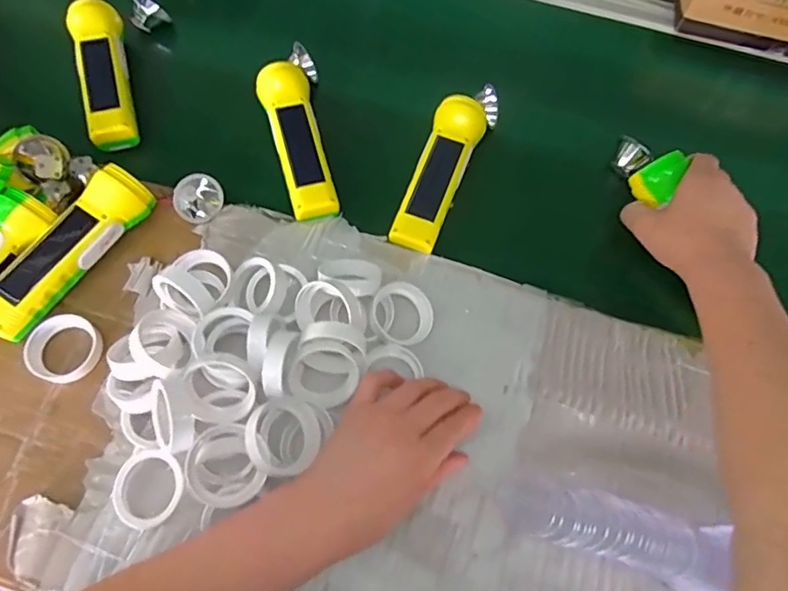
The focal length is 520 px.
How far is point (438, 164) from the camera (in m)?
0.475
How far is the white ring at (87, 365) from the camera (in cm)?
42.7
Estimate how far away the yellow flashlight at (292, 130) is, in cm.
50.0
